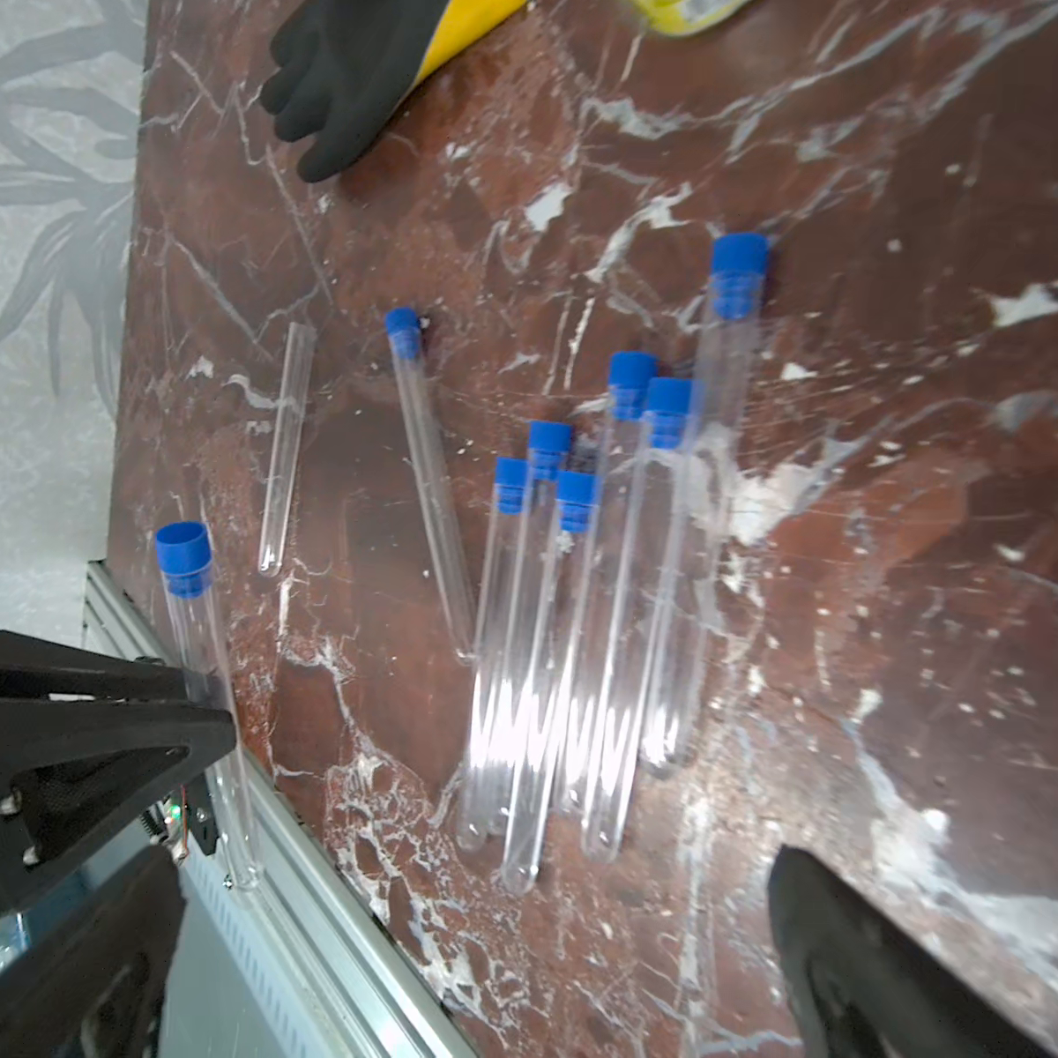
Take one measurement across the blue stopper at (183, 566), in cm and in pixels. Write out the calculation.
True span: about 2.3 cm
Edges: (181, 522), (186, 598)
Span in pixels = sqrt((186 - 181)^2 + (598 - 522)^2) = 76 px
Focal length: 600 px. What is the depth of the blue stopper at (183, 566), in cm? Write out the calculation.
Depth = focal length * true span / span in pixels = 600 * 2.3 / 76 = 18.2 cm
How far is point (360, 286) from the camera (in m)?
0.326
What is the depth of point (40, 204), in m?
0.595
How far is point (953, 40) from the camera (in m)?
0.150
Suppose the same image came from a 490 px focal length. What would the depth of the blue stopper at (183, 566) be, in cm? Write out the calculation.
Depth = focal length * true span / span in pixels = 490 * 2.3 / 76 = 14.8 cm
